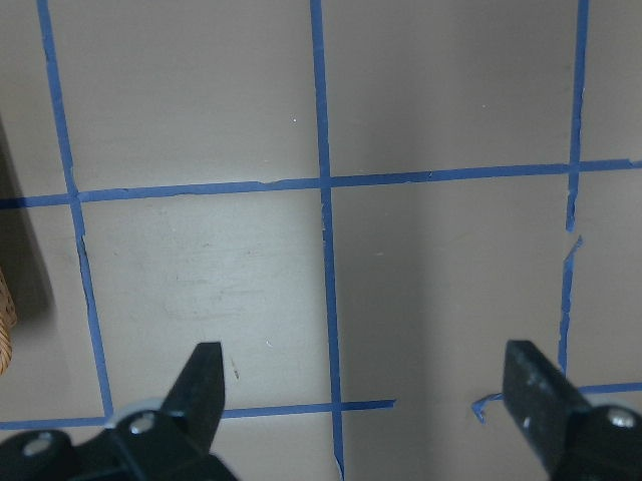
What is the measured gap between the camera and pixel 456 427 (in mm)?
507

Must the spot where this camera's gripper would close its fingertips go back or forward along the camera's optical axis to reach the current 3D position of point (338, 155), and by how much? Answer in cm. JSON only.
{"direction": "forward", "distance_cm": 28.3}

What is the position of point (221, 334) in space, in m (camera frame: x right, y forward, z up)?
(-0.110, 0.478, -0.097)

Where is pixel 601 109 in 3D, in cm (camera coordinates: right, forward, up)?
(25.5, 43.8, 12.1)

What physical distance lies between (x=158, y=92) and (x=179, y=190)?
90 mm

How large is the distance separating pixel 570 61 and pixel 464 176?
13.9 centimetres

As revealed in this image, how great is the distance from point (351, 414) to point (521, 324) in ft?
0.66

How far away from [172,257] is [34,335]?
0.17 meters

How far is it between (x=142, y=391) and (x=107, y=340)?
6.5 cm

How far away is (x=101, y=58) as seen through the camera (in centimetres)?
41.9

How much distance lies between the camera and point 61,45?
16.37 inches

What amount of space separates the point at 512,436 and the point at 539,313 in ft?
0.47

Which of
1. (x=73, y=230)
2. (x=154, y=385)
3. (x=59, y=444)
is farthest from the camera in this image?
(x=154, y=385)

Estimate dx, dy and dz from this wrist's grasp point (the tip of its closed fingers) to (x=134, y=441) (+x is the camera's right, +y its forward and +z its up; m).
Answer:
(-0.050, -0.067, -0.002)

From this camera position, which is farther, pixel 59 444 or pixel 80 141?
pixel 80 141

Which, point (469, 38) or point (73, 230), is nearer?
point (469, 38)

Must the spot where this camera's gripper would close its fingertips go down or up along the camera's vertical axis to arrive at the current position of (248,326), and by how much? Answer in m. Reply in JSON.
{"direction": "down", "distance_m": 0.050}

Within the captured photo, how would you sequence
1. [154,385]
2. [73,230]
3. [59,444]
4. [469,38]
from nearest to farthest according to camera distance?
[59,444] < [469,38] < [73,230] < [154,385]

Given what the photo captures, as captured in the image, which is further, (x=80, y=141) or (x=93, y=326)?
(x=93, y=326)

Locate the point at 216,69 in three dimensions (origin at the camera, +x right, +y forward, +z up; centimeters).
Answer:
(-10.2, 42.3, 15.3)

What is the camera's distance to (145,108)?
1.408ft

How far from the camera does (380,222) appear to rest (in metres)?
0.46

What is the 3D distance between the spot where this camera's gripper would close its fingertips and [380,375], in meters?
0.35

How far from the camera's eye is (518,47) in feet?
1.39

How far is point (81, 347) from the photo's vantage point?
478 mm

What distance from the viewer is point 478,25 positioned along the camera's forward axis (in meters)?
0.42

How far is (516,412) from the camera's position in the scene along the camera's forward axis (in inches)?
5.33
